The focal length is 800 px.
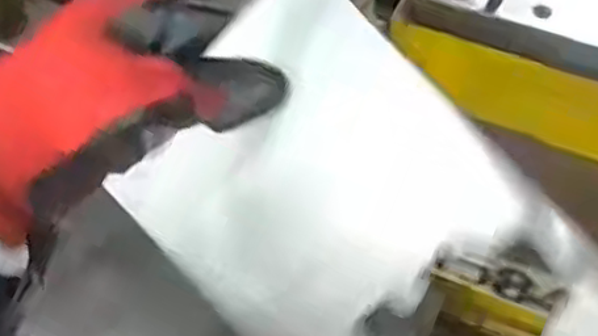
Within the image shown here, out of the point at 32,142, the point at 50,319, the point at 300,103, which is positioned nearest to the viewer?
the point at 32,142

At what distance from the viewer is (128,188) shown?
12.46 inches

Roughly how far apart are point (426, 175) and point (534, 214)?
0.044 meters

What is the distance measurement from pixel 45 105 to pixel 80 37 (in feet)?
0.094

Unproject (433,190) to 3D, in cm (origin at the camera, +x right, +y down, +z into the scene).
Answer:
(5.2, 0.9, 31.7)

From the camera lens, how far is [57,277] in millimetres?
550

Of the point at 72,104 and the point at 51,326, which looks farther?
the point at 51,326

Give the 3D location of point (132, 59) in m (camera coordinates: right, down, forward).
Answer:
(-0.059, -0.039, 0.283)

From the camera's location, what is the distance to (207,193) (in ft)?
1.054

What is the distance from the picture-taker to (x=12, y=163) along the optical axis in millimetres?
270

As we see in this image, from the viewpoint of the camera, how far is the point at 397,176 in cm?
31.7

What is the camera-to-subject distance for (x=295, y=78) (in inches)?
12.04

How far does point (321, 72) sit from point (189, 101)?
5.4cm

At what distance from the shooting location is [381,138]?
12.35 inches

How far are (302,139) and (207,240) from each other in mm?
58

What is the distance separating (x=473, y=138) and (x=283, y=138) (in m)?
0.072

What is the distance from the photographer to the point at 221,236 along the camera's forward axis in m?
0.327

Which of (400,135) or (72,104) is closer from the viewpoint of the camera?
(72,104)

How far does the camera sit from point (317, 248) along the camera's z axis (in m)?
0.327

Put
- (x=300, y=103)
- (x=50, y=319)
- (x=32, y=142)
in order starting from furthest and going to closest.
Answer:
(x=50, y=319)
(x=300, y=103)
(x=32, y=142)

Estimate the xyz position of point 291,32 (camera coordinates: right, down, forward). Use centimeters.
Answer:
(-0.3, -5.0, 29.9)

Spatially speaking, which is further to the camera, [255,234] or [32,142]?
[255,234]

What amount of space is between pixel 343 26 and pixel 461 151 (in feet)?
0.216
